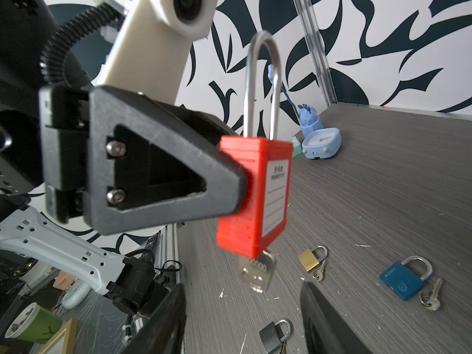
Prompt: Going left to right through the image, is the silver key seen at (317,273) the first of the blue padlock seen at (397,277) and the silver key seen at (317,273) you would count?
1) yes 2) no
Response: 1

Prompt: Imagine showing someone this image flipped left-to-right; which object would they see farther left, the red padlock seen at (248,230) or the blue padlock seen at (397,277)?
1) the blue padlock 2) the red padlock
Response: 1

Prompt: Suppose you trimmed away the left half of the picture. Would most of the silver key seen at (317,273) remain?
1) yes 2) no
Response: 1

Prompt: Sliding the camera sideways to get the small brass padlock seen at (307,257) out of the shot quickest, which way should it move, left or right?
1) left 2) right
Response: 1

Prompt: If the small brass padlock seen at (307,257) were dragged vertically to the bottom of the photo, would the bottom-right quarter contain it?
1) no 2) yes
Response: 2

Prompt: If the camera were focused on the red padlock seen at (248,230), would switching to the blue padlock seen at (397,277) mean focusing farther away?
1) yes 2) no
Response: 1

